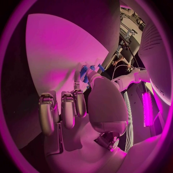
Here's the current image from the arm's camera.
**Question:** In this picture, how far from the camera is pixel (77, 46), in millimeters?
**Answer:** Pixel (77, 46) sits about 83 mm away.

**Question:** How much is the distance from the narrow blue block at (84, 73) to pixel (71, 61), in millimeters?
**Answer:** Roughly 45 mm.

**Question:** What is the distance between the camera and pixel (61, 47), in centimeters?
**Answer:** 6.1 cm or so.

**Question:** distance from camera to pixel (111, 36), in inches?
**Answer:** Looks like 6.6 in.

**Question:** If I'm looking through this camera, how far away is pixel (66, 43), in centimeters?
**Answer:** I'd estimate 6.2 cm.

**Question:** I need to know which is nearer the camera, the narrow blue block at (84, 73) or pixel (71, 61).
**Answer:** Pixel (71, 61) is closest.

